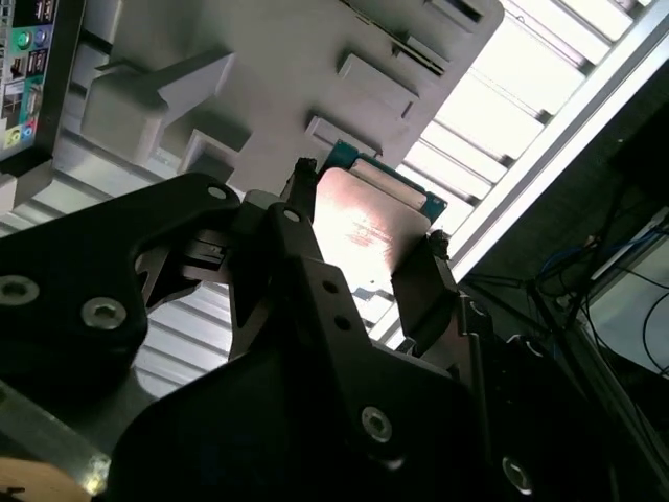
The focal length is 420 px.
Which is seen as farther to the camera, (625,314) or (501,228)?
(625,314)

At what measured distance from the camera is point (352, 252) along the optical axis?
151mm

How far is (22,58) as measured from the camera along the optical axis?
258 millimetres

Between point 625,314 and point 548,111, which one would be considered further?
point 625,314

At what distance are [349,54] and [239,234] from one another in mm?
211

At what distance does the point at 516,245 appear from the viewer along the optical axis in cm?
131.2

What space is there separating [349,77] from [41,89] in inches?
8.57

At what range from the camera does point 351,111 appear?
300mm

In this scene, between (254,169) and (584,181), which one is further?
(584,181)

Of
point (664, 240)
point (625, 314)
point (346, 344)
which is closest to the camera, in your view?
point (346, 344)

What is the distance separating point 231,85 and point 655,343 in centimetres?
157.7

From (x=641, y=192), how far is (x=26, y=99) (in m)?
1.38

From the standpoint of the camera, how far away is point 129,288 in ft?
0.23

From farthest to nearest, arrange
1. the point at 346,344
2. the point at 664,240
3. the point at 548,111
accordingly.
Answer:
the point at 664,240
the point at 548,111
the point at 346,344

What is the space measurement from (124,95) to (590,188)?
1.34m

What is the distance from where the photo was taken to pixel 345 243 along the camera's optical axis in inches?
5.85

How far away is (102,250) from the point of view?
74 mm

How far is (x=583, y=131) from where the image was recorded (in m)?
0.30

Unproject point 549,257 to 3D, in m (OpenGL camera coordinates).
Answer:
(0.699, -0.028, -1.331)

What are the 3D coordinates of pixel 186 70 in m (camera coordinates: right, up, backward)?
(-0.077, 0.094, -0.218)

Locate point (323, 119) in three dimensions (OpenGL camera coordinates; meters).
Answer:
(-0.006, 0.092, -0.296)

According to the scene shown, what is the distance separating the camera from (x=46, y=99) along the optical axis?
0.972ft

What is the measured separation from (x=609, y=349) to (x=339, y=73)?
4.928ft
